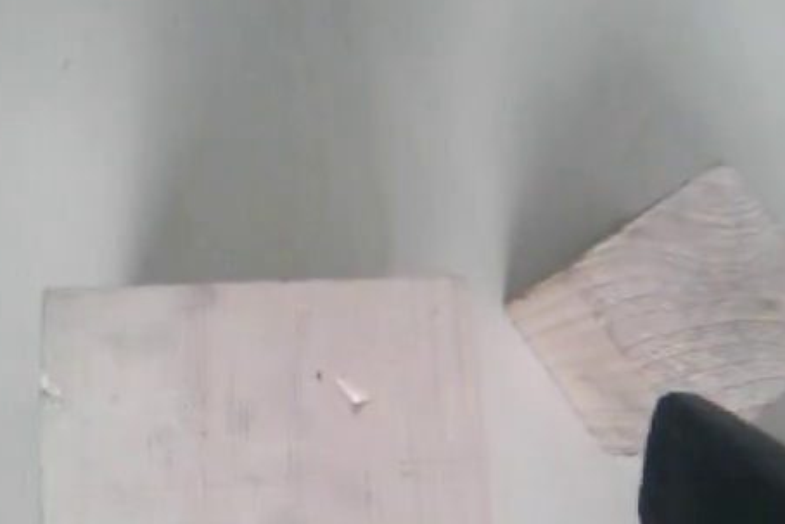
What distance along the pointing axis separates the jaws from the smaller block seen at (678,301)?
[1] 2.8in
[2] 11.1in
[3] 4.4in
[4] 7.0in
1
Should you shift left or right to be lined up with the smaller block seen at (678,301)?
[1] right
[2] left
1
